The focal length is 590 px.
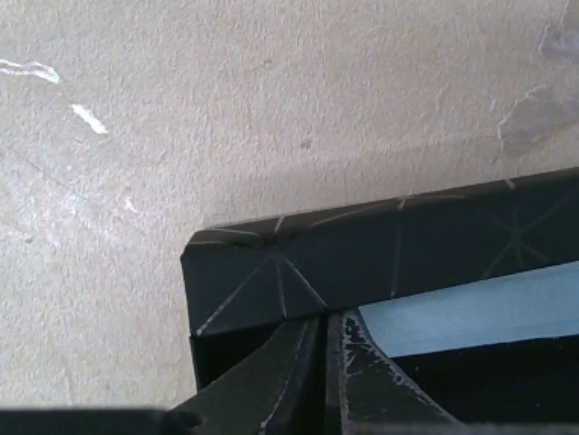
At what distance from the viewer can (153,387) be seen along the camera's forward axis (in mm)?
158

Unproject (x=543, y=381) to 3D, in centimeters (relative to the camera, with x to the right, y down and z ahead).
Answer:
(6.6, 4.3, 14.8)

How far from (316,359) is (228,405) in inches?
0.96

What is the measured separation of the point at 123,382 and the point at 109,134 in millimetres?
63

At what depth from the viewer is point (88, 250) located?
0.154 meters

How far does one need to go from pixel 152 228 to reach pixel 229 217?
1.9 cm

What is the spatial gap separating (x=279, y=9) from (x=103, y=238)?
2.85 inches

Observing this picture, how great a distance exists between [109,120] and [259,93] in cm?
3.7

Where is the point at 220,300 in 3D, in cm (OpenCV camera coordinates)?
(-1.4, 1.7, 12.4)

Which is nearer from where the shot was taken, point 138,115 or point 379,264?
point 379,264

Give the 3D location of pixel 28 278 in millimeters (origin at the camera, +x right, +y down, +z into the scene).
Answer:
(-64, 15, 154)

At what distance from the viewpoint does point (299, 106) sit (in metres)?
0.151

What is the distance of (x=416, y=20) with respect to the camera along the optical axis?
150 millimetres

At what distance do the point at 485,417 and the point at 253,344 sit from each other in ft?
0.218

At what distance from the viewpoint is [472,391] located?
150 millimetres

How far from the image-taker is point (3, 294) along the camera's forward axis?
15.5 cm

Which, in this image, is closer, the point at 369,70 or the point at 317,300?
the point at 317,300

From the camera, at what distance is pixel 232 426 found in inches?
2.80

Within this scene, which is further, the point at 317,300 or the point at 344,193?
the point at 344,193

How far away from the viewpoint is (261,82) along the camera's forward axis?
0.494ft

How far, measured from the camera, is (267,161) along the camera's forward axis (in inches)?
6.00
